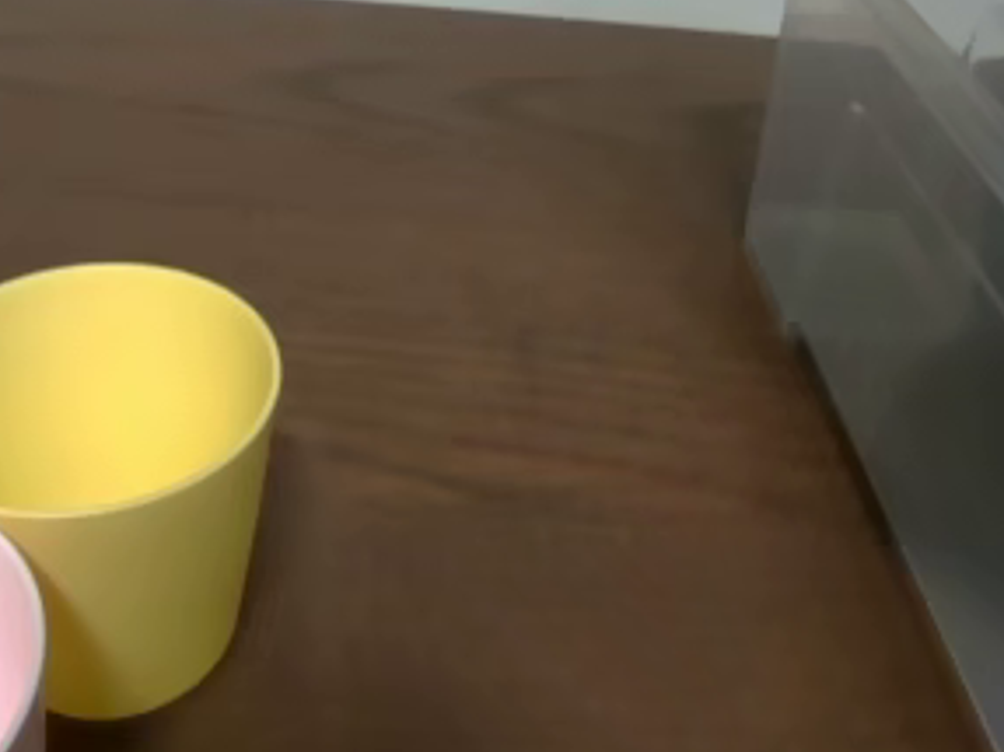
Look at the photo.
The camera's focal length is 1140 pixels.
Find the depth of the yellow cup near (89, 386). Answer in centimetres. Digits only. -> 27.4
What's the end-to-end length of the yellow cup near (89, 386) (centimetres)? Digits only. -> 9.5
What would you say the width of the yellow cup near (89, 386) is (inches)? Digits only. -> 2.5
